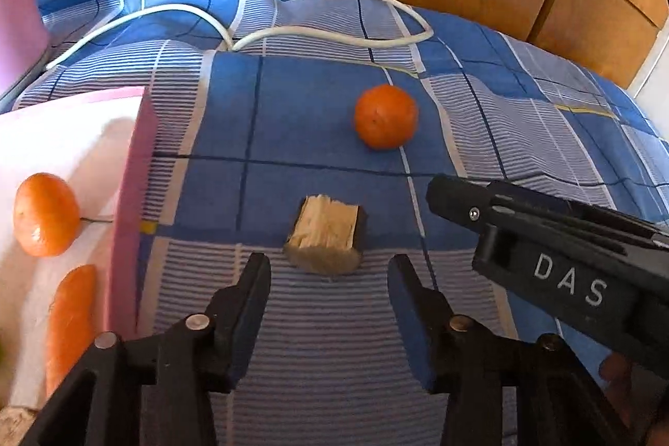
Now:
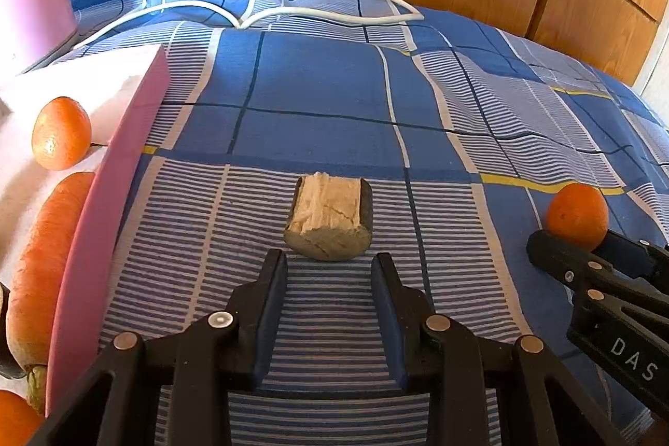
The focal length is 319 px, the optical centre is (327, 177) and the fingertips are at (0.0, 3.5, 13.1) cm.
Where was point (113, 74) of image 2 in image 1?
[94, 121]
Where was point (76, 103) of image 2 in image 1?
[57, 180]
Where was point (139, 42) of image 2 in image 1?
[120, 68]
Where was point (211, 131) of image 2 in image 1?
[214, 197]
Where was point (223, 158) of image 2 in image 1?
[232, 234]
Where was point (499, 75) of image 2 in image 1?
[507, 98]
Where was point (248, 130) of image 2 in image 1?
[254, 193]
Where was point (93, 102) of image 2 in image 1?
[73, 156]
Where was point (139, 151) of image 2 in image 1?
[137, 229]
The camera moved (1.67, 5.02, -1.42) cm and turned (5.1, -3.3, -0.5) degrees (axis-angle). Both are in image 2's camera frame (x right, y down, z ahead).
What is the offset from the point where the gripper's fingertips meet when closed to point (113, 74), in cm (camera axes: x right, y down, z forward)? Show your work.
Match in image 1: (94, 121)
Lens distortion: too large to triangulate
Depth: about 17.7 cm
Right of the camera: about -14.8 cm
Down from the camera: about -7.2 cm
Offset = (right, down, depth) - fingertips = (-14.8, -7.2, 17.7) - (0.0, 3.5, 13.1) = (-14.8, -10.7, 4.6) cm
Between the fingers? no
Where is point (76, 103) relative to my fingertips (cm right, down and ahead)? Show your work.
Match in image 1: (57, 180)
Lens distortion: too large to triangulate
Depth: about 12.9 cm
Right of the camera: about -13.5 cm
Down from the camera: about -4.0 cm
Offset = (right, down, depth) - fingertips = (-13.5, -4.0, 12.9) - (0.0, 3.5, 13.1) = (-13.5, -7.5, -0.2) cm
Between the fingers? no
